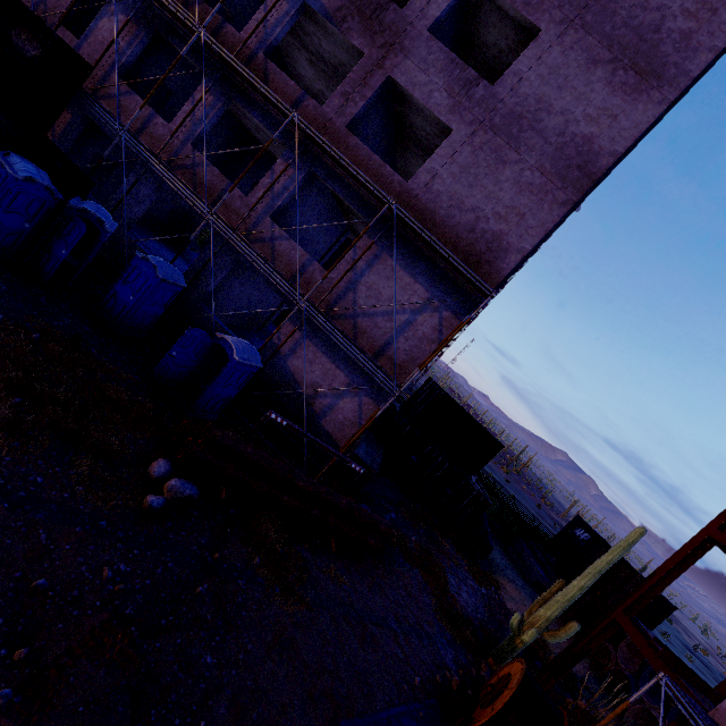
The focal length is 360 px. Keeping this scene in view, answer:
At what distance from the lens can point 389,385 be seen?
10773 mm

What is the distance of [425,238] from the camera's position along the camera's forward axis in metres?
11.3

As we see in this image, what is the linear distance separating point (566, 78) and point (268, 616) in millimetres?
16737

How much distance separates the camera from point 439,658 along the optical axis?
32.0 ft

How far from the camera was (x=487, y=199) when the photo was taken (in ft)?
39.1

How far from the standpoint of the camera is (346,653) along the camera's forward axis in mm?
7523

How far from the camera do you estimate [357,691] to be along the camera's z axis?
23.0 ft

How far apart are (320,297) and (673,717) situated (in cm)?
2107

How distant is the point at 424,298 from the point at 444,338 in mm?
1492

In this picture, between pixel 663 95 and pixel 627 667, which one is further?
pixel 627 667

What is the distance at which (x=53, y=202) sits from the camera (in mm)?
9438

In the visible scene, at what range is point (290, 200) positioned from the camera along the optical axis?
13.9 metres

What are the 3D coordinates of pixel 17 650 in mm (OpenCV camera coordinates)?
(-3955, 3293, 4156)

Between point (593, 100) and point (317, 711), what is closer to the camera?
point (317, 711)

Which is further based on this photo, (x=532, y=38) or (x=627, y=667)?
(x=627, y=667)

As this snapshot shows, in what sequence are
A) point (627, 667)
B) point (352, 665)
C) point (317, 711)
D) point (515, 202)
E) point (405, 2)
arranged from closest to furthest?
point (317, 711) < point (352, 665) < point (515, 202) < point (405, 2) < point (627, 667)

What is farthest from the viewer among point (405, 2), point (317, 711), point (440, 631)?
point (405, 2)

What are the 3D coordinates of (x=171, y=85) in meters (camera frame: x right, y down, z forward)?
(-8.24, -11.96, 15.66)

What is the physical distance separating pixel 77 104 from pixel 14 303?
10.0 m

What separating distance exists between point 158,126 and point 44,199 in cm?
600

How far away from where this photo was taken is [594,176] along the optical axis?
1151 centimetres

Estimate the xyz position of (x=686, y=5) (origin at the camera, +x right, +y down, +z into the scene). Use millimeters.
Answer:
(9842, -10876, 11031)

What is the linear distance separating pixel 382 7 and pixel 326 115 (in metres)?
3.89
